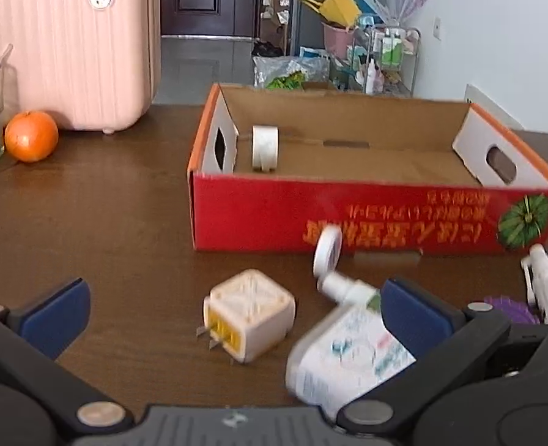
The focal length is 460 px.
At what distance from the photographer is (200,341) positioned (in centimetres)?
29.1

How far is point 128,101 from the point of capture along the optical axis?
0.513 m

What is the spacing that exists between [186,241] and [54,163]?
0.712 ft

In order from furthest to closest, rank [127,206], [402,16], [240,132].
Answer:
[402,16]
[240,132]
[127,206]

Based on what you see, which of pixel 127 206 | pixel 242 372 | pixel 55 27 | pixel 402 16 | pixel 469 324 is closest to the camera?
pixel 469 324

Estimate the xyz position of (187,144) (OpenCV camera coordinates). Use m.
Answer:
(-0.103, -0.093, 0.536)

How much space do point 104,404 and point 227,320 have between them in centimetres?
20.8

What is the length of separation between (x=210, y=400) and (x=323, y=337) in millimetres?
75

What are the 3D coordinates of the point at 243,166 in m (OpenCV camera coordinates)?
(-0.033, -0.061, 0.495)

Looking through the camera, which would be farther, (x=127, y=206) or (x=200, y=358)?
(x=127, y=206)

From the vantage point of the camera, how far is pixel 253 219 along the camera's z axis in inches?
13.81

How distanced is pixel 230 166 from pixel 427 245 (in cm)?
21.3

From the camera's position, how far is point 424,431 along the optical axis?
0.059 metres

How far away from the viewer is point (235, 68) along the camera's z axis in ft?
11.871

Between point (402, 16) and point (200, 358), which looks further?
point (402, 16)

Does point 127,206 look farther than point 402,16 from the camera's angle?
No

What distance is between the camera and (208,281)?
341 millimetres

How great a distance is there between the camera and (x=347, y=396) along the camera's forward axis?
0.222 metres

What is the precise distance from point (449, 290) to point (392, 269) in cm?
5.0

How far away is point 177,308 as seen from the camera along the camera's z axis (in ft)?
1.026

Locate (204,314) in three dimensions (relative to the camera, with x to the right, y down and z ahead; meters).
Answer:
(-0.047, 0.064, 0.311)

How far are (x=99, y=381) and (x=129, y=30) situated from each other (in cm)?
38.3

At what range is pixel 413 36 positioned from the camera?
192.4 centimetres
